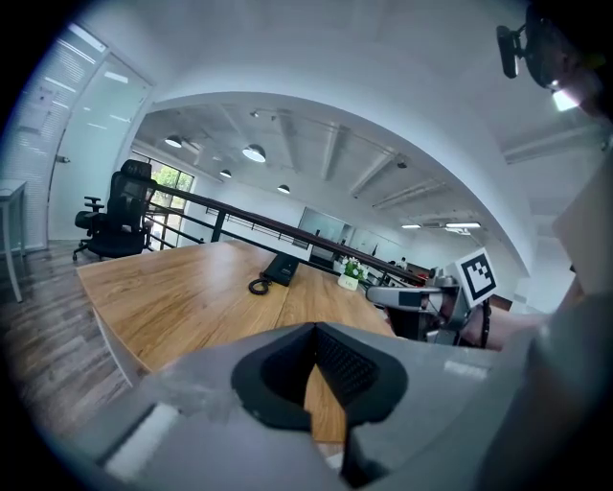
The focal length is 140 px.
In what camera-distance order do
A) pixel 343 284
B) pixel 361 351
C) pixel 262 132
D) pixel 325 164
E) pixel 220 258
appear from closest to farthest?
1. pixel 361 351
2. pixel 220 258
3. pixel 343 284
4. pixel 262 132
5. pixel 325 164

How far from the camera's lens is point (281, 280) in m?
0.609

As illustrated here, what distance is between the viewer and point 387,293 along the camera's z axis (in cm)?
18.5

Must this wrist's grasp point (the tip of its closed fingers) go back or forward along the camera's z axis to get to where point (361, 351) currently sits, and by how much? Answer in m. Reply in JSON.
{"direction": "back", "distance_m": 0.047}

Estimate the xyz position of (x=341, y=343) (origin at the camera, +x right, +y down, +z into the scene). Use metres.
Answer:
(0.019, 0.056, 0.075)

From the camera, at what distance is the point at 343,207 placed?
6052mm

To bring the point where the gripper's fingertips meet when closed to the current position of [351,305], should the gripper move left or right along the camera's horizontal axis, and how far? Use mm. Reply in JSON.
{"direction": "right", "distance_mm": 201}

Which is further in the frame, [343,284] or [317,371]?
[343,284]

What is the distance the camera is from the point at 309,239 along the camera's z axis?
117.5 centimetres

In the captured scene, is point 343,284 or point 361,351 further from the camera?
point 343,284

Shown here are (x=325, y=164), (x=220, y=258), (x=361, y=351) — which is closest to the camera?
(x=361, y=351)

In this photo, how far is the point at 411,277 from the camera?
48.01 inches

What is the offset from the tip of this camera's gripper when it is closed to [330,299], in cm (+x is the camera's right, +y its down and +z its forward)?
(9.4, 18.8, 55.0)

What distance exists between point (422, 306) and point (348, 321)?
408 millimetres

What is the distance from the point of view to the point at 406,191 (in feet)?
12.600

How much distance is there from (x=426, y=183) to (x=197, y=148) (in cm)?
738.0

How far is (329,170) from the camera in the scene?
506.4 cm

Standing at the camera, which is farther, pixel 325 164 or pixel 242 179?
pixel 242 179

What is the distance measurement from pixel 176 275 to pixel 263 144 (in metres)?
5.563

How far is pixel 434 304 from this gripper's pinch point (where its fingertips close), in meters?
0.165

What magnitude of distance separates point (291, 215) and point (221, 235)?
498.8cm

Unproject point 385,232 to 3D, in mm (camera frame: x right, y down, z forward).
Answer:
(3424, -733, 6062)

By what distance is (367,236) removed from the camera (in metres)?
6.112

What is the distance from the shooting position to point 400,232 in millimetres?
5798

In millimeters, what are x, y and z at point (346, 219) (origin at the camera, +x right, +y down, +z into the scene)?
(1592, -1286, 6085)

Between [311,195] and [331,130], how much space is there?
3.051m

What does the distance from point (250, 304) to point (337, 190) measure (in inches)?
249.54
